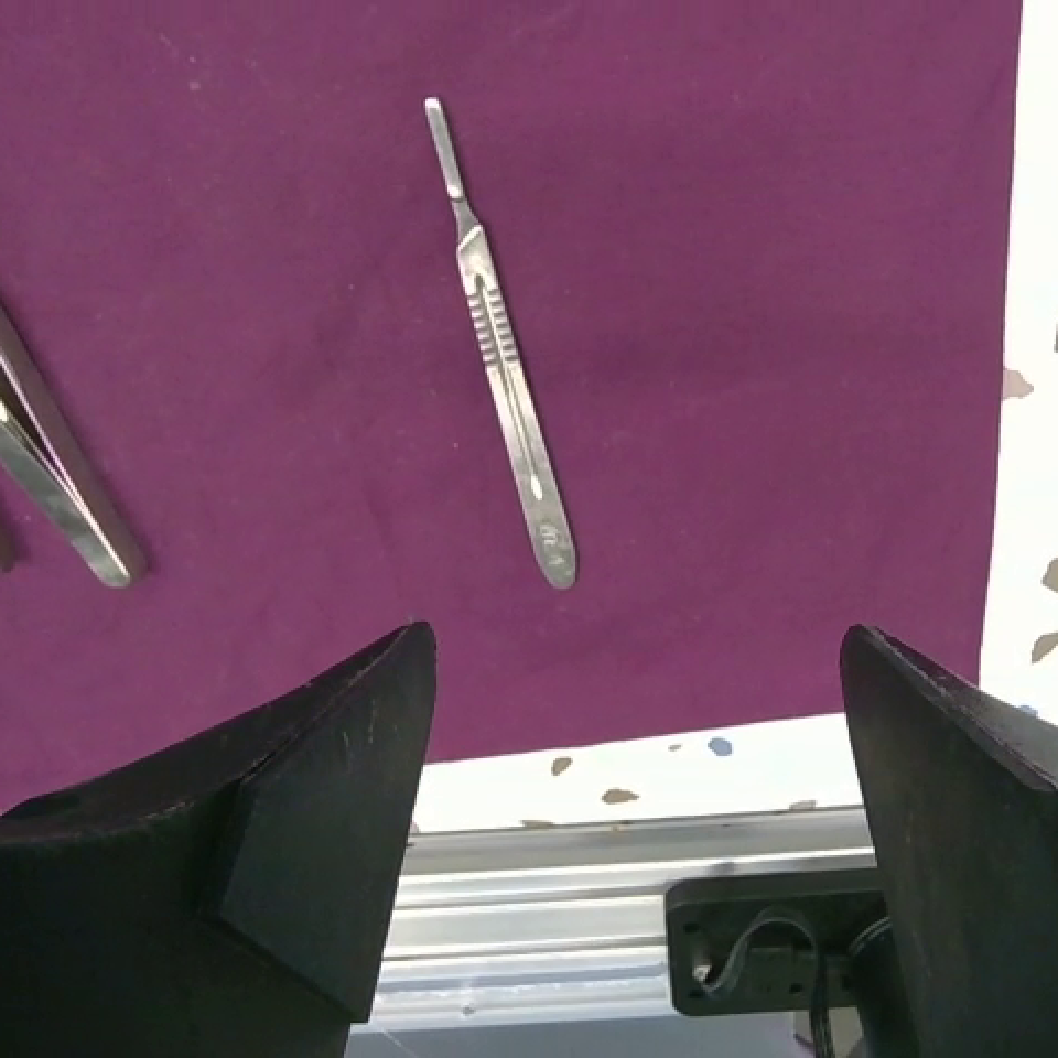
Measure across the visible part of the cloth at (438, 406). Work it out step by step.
Real size ≈ 26.0 cm
Edge pixels: (62, 406), (997, 406)
Apparent size = 997 - 62 = 935 px
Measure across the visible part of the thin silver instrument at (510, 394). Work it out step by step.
Real size ≈ 13.7 cm
Edge pixels: (427, 102), (566, 588)
Apparent size = √((566 - 427)² + (588 - 102)²) = 505 px
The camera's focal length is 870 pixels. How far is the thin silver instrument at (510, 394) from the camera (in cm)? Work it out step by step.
Depth = focal length × real size / apparent size = 870 × 13.7 / 505 = 23.6 cm
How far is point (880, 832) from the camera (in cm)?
12.7
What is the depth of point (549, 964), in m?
0.35
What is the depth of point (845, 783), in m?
0.31
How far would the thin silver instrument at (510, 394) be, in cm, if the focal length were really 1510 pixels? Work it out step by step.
Depth = focal length × real size / apparent size = 1510 × 13.7 / 505 = 41.0 cm
